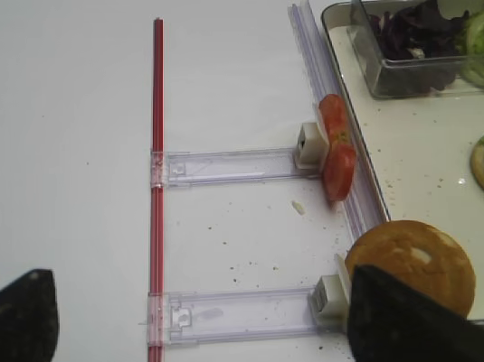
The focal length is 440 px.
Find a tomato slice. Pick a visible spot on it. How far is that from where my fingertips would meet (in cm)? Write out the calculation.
Where the fingertips would meet: pixel (204, 298), depth ~ 12.1 cm
Tomato slice: pixel (339, 164), depth ~ 35.1 cm
Forward = object depth - fingertip depth = 35.1 - 12.1 = 23.0 cm
Right of the fingertips ~ 10.8 cm
Down from the fingertips ~ -5.3 cm
Total distance = sqrt(forward**2 + right**2 + down**2) = sqrt(23.0**2 + 10.8**2 + (-5.3)**2) = 26.0 cm
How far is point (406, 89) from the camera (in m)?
0.44
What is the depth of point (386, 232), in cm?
31.0
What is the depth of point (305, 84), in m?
0.47
